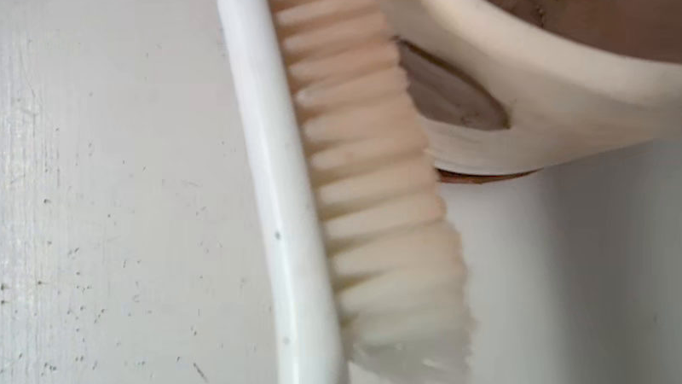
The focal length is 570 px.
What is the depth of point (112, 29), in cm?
30.0
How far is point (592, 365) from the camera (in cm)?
28.2
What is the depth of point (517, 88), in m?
0.135
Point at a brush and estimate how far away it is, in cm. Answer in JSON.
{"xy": [363, 253], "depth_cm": 8.6}
